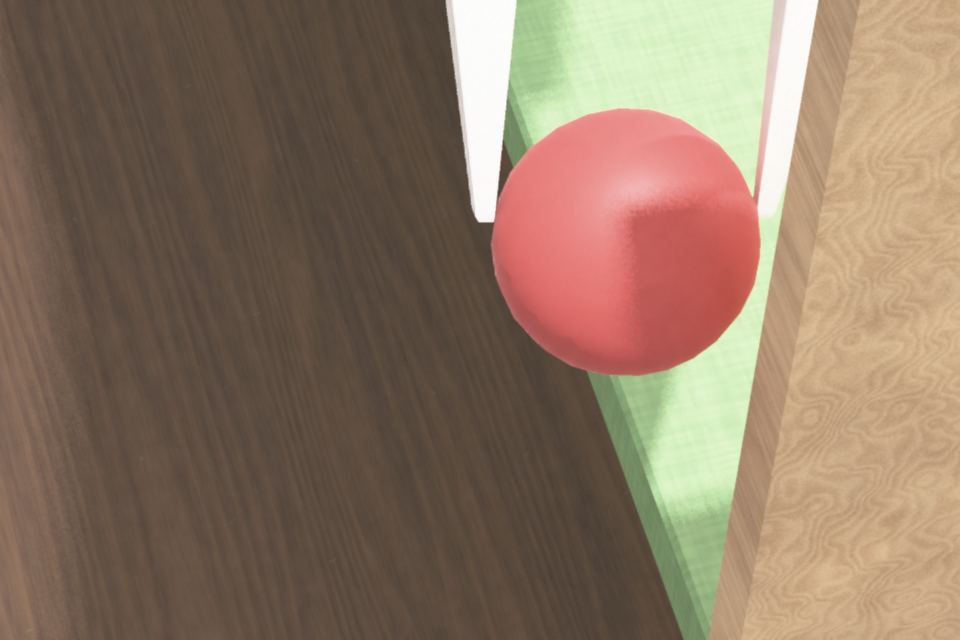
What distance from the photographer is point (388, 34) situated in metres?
2.392

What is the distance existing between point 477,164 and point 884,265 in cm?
12.2

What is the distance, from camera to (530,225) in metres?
0.962

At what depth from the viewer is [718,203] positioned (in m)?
0.961

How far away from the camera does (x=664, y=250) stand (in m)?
0.953

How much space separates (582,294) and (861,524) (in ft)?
0.354

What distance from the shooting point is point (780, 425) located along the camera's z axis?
949 mm

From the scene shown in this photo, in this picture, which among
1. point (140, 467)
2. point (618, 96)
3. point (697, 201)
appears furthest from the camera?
point (140, 467)

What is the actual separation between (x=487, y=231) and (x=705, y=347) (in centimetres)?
133.1

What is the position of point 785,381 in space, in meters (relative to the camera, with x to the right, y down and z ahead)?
(0.076, 0.015, 0.935)

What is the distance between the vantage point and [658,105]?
1.237 meters

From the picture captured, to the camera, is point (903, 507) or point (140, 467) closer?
point (903, 507)

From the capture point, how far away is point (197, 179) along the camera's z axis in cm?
232.3

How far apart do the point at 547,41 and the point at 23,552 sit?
99.0 centimetres

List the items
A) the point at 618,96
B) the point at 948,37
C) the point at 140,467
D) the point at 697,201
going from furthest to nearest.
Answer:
the point at 140,467 > the point at 618,96 > the point at 697,201 > the point at 948,37

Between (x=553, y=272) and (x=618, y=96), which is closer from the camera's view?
(x=553, y=272)

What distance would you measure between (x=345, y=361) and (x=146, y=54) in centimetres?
26.4

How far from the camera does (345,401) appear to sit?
223.6cm

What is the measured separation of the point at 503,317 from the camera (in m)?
2.273

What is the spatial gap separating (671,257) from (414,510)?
4.101 ft

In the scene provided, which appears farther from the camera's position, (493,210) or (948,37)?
(493,210)

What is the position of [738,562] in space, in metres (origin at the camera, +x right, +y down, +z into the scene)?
(0.070, 0.066, 1.024)

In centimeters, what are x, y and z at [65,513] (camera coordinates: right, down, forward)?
(-24.1, 11.2, 218.6)
